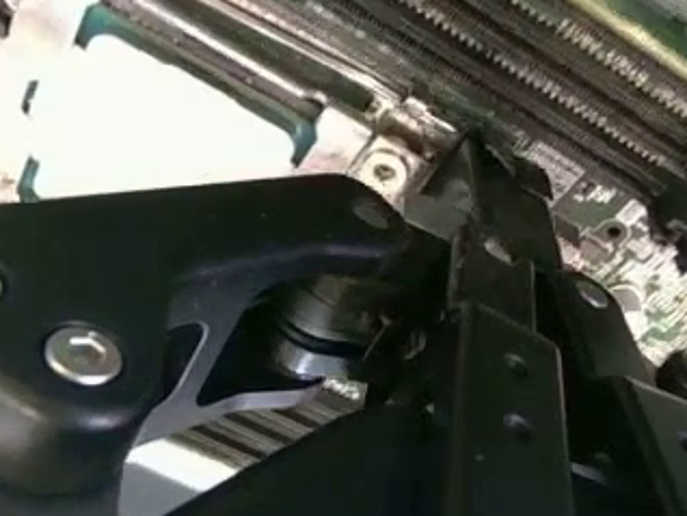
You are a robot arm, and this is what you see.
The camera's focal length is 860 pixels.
the point at (493, 402) distance to camera - 8.5cm.
the point at (117, 342) range from camera - 7.8cm.
the point at (221, 74) depth from viewpoint - 14.9cm.
Distance (the point at (221, 74), the point at (463, 381)) - 8.3cm.
nearest pick (the point at (480, 378), the point at (582, 253)) - The point at (480, 378).
